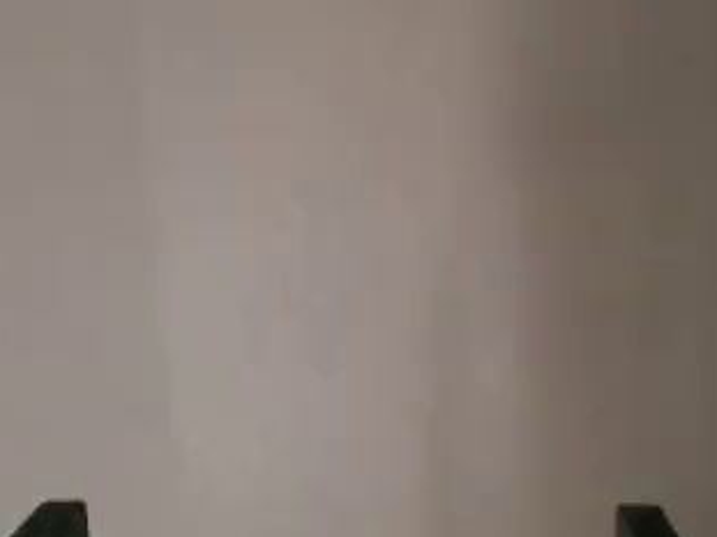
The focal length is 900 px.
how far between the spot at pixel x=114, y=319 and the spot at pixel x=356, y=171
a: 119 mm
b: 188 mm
b
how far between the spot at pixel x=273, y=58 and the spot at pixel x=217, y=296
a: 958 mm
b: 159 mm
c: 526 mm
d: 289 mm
b
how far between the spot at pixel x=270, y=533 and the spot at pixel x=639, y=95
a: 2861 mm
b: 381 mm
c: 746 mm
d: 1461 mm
b
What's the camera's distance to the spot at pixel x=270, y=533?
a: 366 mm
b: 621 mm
b
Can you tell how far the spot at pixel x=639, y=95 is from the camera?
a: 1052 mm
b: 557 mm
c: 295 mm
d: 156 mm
b
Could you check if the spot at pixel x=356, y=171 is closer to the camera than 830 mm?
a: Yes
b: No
a
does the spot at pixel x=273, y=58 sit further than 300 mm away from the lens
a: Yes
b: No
a
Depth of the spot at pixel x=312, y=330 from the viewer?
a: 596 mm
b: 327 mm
a
